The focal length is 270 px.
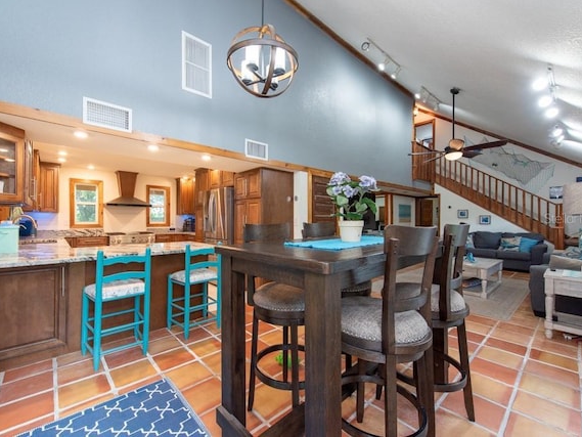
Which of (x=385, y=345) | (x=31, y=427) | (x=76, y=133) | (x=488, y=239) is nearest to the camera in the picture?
(x=385, y=345)

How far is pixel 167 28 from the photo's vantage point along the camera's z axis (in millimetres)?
3227

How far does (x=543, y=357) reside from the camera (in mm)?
2510

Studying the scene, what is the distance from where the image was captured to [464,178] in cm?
877

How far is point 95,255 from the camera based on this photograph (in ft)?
7.92

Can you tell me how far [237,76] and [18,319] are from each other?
2.69m

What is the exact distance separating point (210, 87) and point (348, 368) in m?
3.61

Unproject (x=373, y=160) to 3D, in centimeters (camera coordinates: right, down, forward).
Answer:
(195, -140, 661)

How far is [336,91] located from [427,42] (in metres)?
1.80

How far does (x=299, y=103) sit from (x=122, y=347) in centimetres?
433

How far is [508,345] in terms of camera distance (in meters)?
2.74

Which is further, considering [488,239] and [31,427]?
[488,239]

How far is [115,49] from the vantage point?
2.83 m

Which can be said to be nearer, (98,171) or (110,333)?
(110,333)

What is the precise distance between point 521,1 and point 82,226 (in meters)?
8.21

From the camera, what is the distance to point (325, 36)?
17.6 ft

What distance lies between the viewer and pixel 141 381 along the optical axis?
78.7 inches

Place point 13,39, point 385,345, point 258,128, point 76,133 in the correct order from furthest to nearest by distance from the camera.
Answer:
point 258,128 → point 76,133 → point 13,39 → point 385,345

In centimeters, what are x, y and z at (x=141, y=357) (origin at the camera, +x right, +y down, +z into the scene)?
(-133, 123, 234)

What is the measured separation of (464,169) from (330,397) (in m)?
9.63

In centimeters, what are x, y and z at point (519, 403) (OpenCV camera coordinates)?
(150, 122, 188)

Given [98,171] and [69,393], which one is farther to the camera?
[98,171]

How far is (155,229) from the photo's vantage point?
7485 mm
